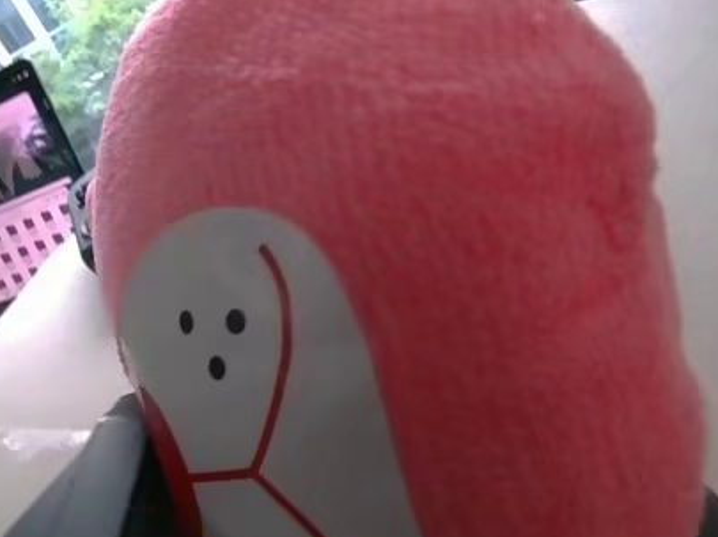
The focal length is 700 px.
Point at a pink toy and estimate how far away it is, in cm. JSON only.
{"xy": [408, 332], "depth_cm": 5.6}
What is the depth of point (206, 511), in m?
0.07
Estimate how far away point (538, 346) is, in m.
0.06
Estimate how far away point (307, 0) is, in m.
0.06
